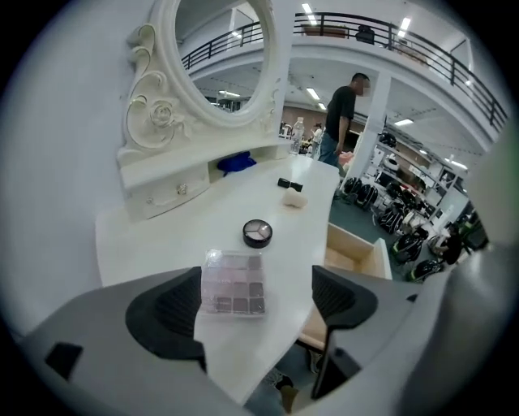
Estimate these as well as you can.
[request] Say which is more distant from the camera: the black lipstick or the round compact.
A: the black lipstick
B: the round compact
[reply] A
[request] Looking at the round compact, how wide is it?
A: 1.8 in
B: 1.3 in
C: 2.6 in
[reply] A
